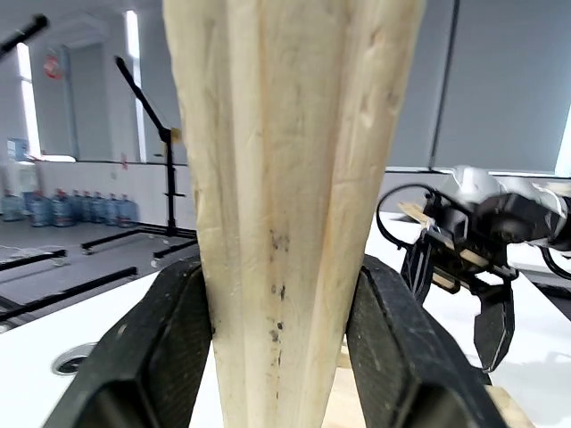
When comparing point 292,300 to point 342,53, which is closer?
point 342,53

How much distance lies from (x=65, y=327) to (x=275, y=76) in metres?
0.453

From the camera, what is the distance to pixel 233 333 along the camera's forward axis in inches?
3.18

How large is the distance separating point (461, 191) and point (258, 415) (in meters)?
0.255

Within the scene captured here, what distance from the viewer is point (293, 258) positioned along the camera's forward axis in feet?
0.220

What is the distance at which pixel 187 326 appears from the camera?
0.219 ft

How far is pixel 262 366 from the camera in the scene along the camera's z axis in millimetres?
85

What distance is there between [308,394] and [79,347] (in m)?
0.352

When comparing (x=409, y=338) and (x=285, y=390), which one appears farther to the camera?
(x=285, y=390)

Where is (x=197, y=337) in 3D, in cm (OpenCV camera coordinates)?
(-2.4, 2.8, 7.3)

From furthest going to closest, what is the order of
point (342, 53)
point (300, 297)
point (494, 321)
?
point (494, 321)
point (300, 297)
point (342, 53)

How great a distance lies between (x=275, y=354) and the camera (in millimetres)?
83

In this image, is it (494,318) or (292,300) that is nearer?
(292,300)

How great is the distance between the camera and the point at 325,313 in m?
0.075

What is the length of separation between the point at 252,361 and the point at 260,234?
4.5 centimetres

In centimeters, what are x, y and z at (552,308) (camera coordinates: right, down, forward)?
(45.2, 12.7, 45.4)

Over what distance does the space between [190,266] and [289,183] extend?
38mm

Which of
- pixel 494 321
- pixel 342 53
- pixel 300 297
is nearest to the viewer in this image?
pixel 342 53

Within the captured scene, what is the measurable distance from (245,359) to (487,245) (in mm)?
233

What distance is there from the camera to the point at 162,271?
74mm

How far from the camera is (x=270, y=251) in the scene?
6.6cm

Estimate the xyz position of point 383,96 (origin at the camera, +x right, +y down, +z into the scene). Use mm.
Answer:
(19, -27, 53)

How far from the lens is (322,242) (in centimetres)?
6.5
